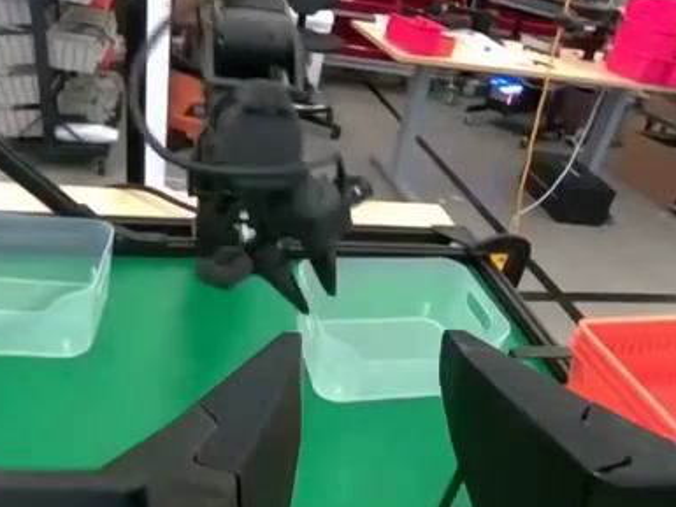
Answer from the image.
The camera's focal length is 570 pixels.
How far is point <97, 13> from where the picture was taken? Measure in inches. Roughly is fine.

90 inches.

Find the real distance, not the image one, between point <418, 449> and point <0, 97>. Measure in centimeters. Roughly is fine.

Around 235 centimeters, point to point.

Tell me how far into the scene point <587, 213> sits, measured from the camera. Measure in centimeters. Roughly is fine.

It's roughly 303 centimeters from the lens.

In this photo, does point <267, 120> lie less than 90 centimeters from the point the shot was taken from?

Yes

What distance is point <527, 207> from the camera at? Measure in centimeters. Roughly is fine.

Somewhere near 299 centimeters.

